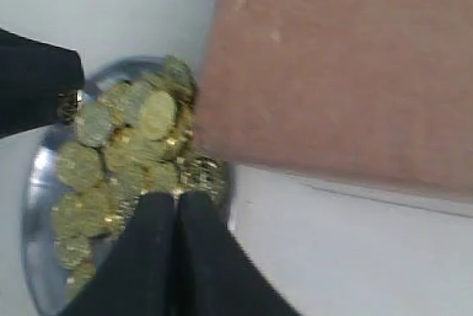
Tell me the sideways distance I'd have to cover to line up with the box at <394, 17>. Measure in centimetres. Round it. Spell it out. right eight centimetres
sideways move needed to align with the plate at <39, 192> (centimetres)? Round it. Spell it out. left ten centimetres
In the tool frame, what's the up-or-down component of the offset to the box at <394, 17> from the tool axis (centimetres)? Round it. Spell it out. up one centimetre
